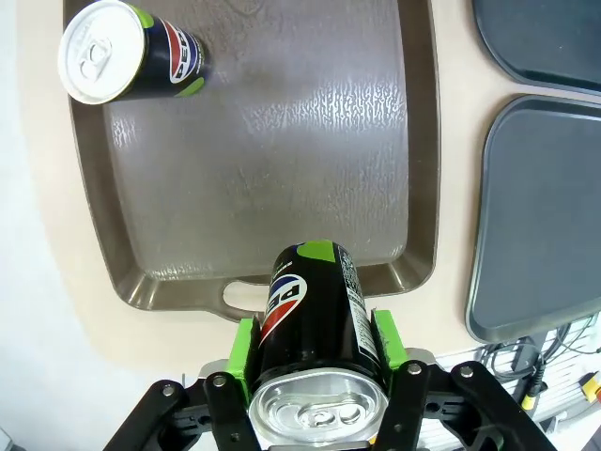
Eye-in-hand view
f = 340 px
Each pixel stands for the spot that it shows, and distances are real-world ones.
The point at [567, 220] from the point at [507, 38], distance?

20.2 centimetres

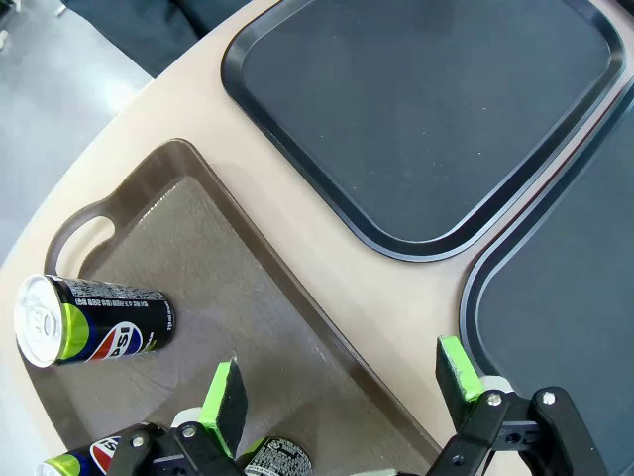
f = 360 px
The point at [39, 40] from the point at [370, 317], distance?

219.7 centimetres

